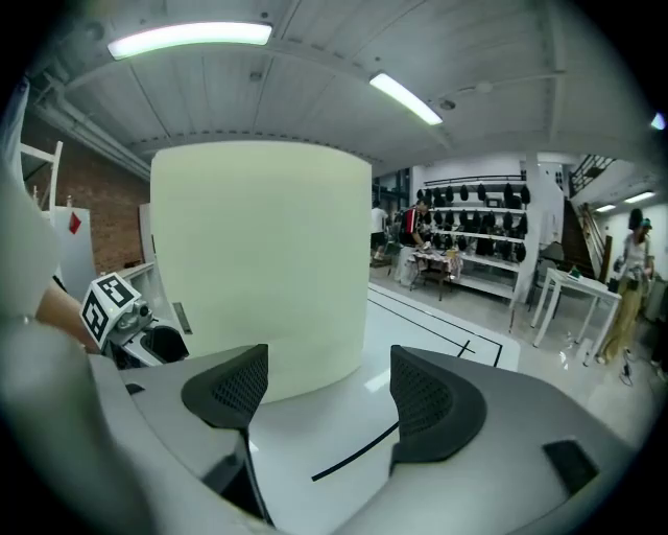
Compared to the spot at (434,333), how much farther from the lens is the spot at (290,122) in metres? A rough figure will do. Digits only.
1.7
Say the depth of the spot at (229,136). I need it in metres. A rough figure will do. Digits only.
2.0
Which is nearer to us in this shot, the spot at (252,398) or the spot at (390,154)?
spot at (252,398)
How far off is the spot at (294,135) from whoever took this picture in metres? A rough figure will do. Digits only.
2.5
